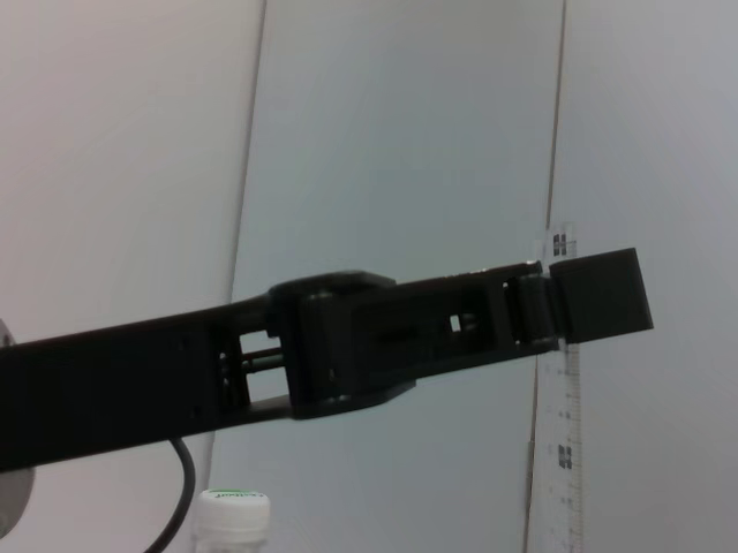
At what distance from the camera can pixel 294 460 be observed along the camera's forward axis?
2.217ft

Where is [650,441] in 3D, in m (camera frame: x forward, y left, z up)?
(0.444, -0.173, -0.103)

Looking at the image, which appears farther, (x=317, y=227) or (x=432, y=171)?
(x=317, y=227)

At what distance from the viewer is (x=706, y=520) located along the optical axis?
0.41 meters

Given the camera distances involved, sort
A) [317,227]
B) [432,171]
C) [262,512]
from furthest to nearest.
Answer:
[317,227] → [432,171] → [262,512]

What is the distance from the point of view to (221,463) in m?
0.76

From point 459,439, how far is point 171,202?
1.366 ft

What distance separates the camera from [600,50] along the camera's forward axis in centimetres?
53.4

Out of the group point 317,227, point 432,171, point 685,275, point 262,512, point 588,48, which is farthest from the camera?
point 317,227

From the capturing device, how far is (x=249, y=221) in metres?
0.81

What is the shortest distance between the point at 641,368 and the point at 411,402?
0.651 feet

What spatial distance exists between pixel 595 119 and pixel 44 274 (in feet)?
1.70

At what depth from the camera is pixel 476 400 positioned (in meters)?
0.55

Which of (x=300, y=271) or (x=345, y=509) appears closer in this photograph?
(x=345, y=509)

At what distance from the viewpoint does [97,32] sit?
719 mm

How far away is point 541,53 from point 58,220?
0.48m

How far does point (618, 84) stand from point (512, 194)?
0.366ft

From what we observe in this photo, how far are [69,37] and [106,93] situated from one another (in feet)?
0.20

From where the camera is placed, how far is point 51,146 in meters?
0.69

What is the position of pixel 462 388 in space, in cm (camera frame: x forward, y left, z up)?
(55.6, -6.8, -8.8)

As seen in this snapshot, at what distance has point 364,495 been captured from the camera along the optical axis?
0.60 m

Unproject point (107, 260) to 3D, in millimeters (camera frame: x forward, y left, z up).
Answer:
(717, 274, 18)
